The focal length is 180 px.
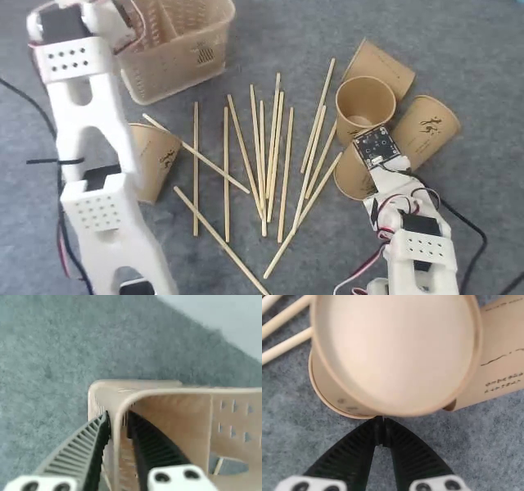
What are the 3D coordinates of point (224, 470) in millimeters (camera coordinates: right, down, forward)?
(141, 116, 280)

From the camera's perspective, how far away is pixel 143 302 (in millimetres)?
306

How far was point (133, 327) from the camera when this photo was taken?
0.29 metres

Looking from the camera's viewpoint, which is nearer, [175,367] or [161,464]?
[161,464]

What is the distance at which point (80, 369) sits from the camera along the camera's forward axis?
0.871 ft

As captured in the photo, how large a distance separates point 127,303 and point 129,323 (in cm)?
3.6

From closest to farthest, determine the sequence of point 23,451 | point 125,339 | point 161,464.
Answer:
point 161,464 < point 23,451 < point 125,339

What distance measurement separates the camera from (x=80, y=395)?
10.17 inches

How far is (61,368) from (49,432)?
0.09 metres

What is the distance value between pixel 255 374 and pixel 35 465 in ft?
1.22

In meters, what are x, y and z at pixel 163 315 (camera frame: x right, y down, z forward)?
(0.055, -0.131, 0.309)

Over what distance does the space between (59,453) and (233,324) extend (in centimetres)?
32.2

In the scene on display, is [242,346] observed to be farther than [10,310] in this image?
Yes

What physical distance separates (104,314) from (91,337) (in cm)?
4.4

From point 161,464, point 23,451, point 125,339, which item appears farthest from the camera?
point 125,339

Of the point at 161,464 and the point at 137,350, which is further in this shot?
the point at 137,350

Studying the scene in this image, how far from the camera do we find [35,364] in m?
0.25

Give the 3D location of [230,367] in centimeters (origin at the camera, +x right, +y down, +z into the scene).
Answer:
(16.9, -4.4, 31.5)

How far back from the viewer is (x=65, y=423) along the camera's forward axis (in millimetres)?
247

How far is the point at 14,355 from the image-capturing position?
0.823ft

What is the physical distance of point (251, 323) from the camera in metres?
0.28

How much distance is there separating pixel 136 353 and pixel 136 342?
1.9 centimetres

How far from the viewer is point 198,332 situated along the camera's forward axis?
0.32 m
